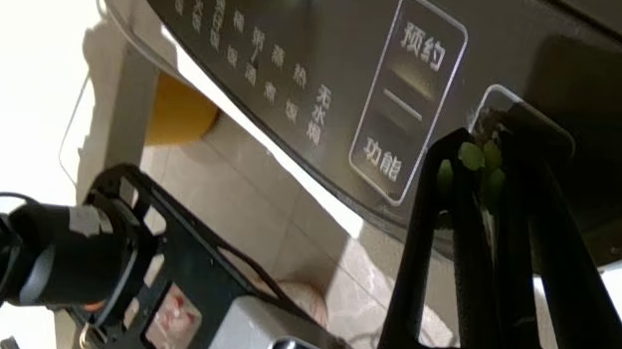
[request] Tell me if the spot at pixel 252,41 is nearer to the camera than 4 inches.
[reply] No.
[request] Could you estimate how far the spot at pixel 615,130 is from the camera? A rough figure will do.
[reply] ~4 inches.
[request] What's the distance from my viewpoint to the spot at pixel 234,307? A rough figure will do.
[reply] ~19 inches.
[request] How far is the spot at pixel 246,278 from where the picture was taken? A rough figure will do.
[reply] ~20 inches.
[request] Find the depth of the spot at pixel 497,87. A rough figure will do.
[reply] ~4 inches.
